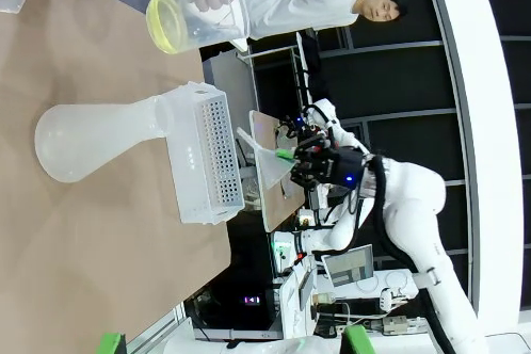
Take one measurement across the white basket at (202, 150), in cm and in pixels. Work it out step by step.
Physical size ≈ 28.7 cm
Edge pixels: (190, 82), (215, 223)
Size in the image = sqrt((215 - 190)^2 + (223 - 82)^2) = 143 px
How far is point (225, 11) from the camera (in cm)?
42.0
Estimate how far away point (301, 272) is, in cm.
227.1
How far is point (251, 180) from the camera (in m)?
2.118
